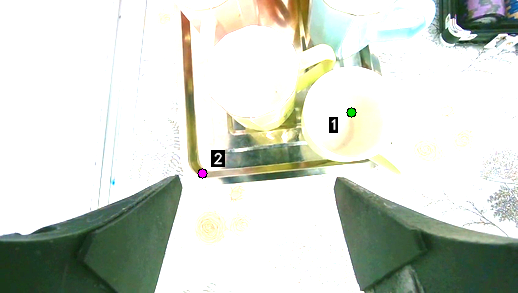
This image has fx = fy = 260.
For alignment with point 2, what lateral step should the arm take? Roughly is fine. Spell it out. Left: seven centimetres.
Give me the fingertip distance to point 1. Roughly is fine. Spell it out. Twenty-one centimetres.
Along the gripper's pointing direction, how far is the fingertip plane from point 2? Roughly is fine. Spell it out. Eleven centimetres.
